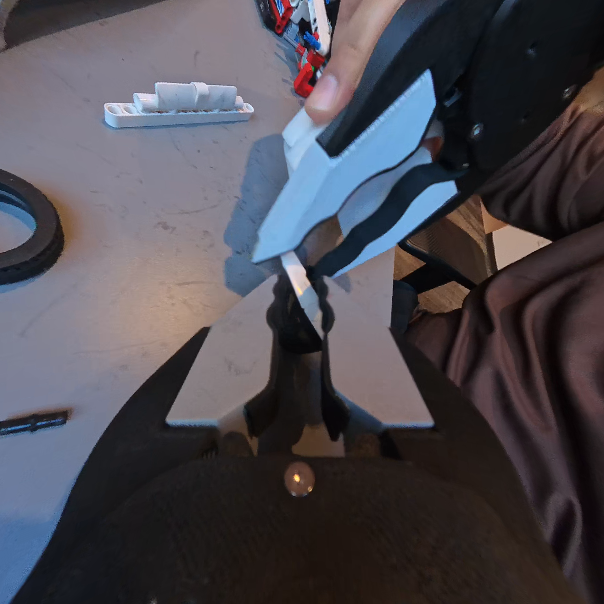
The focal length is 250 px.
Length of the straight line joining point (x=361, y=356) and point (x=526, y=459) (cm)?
23.9 centimeters.
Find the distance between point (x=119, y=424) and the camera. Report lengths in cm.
6.3 centimeters.
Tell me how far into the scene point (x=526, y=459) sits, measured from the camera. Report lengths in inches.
8.3 inches.
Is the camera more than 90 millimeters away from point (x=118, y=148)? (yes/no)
Yes.
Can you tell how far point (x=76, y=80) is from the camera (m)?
0.132 meters.
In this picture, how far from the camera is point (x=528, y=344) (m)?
0.240 meters.
